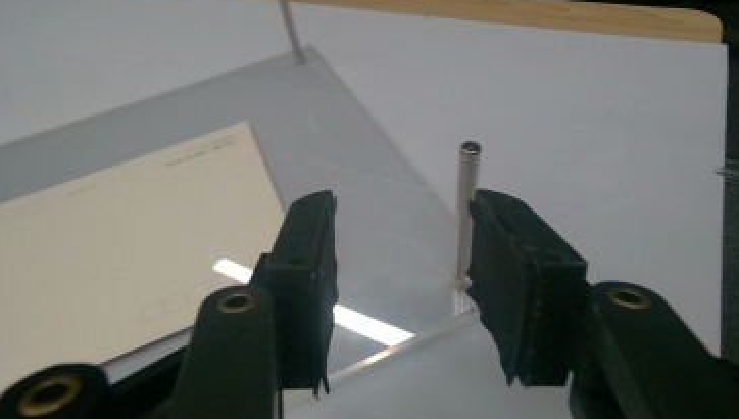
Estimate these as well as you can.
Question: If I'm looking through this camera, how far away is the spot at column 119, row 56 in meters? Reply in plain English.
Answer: The spot at column 119, row 56 sits 0.381 meters from the camera.

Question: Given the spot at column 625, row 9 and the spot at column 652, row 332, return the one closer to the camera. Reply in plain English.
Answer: In this photo, of the spot at column 625, row 9 and the spot at column 652, row 332, the one closer to the camera is the spot at column 652, row 332.

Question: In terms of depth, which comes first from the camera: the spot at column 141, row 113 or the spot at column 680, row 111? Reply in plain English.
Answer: Of the spot at column 680, row 111 and the spot at column 141, row 113, the one nearer the lens is the spot at column 680, row 111.

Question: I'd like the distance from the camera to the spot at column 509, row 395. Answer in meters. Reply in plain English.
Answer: The camera is separated from the spot at column 509, row 395 by 0.152 meters.

